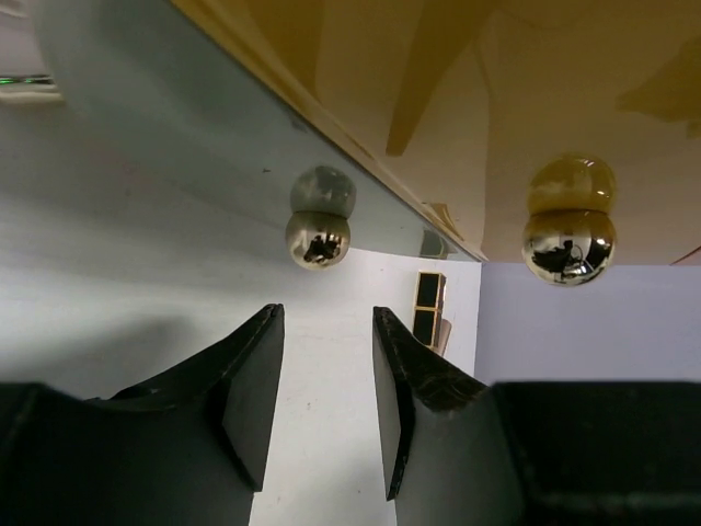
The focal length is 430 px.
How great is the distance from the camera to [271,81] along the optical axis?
0.216 feet

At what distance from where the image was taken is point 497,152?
83 millimetres

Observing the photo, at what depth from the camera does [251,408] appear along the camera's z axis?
0.315 ft

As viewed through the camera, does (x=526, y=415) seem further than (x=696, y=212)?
No

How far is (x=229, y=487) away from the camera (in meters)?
0.080

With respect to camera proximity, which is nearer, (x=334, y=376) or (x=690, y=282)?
(x=334, y=376)

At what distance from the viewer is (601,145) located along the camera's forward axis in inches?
2.95

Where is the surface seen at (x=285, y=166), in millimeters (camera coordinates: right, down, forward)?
(-14, -24, 102)

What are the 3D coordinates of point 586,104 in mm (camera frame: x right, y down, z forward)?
(36, -24, 63)

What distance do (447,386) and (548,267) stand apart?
5.4 cm

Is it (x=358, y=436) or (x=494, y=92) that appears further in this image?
(x=358, y=436)

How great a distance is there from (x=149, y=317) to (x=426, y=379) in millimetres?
117

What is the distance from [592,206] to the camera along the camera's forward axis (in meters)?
0.108

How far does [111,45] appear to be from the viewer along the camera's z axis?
0.202ft

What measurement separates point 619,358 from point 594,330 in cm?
5.4

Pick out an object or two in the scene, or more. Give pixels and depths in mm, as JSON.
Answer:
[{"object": "round metal knobs", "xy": [569, 232], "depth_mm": 108}]

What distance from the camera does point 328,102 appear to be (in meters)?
0.070

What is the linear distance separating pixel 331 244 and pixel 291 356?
0.386ft
